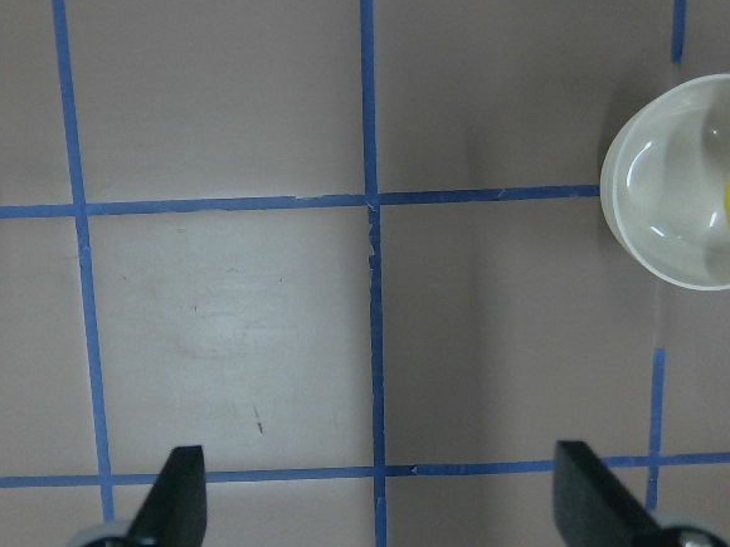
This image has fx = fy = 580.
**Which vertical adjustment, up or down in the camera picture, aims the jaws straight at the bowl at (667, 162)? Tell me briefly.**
Should be up.

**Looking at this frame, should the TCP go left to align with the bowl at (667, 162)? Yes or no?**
no

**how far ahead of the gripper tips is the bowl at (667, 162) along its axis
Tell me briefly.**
Estimated 32.7 cm.

